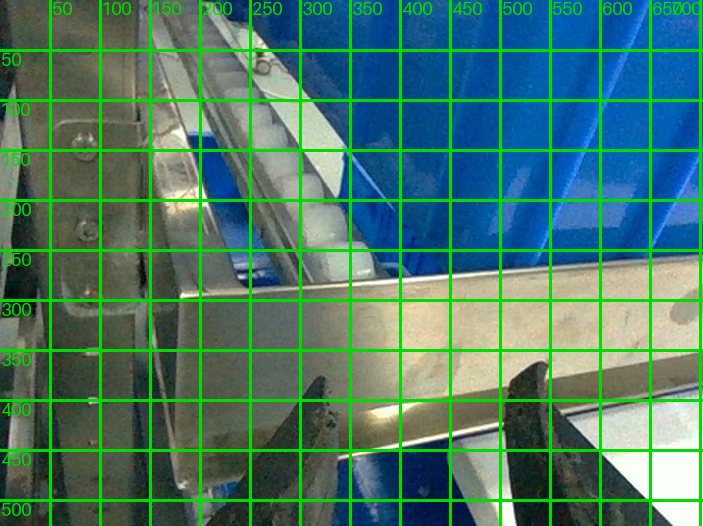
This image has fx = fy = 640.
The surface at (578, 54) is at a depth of 8.3 in.
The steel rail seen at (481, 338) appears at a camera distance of 10.3 in.
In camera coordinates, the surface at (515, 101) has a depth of 8.5 in.
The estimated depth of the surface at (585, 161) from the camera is 9.5 in.
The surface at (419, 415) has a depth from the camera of 11.2 in.
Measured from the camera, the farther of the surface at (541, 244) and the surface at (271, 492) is the surface at (541, 244).
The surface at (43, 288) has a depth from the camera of 12.8 in.
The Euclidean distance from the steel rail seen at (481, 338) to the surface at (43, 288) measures 8.6 in.
